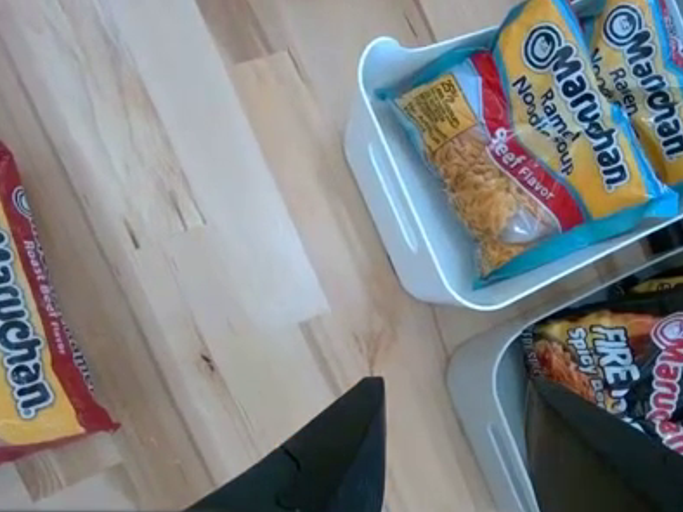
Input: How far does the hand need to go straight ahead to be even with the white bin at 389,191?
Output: 19.3 cm.
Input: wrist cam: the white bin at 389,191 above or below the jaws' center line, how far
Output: Up 1.1 cm.
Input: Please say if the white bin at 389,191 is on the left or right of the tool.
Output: Left.
